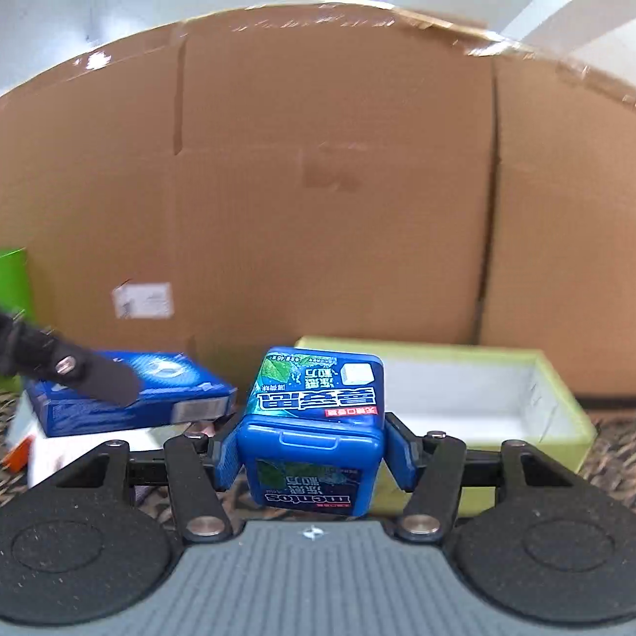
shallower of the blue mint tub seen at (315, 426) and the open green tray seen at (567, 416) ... the blue mint tub
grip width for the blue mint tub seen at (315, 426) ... 4.5 cm
